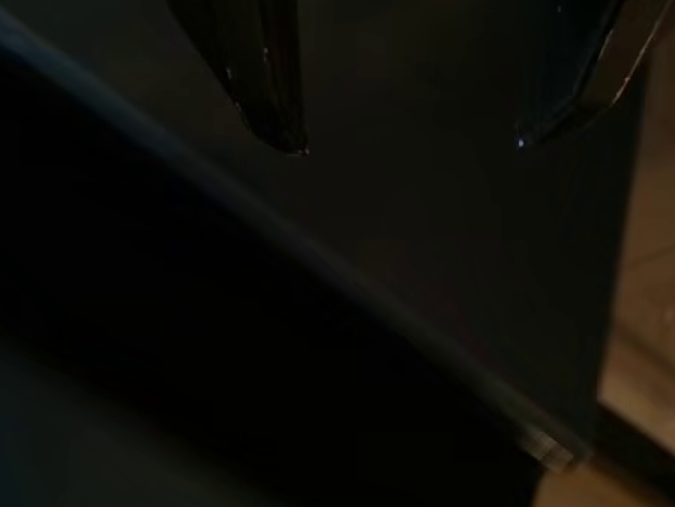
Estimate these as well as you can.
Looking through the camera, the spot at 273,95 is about 3 in away.
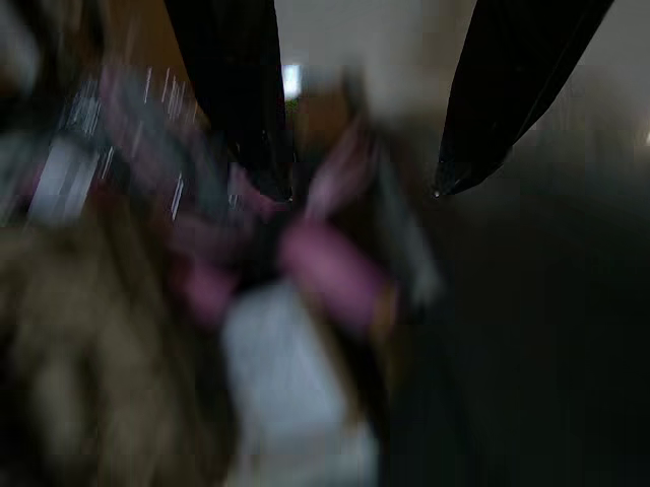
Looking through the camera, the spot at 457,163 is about 4 in away.
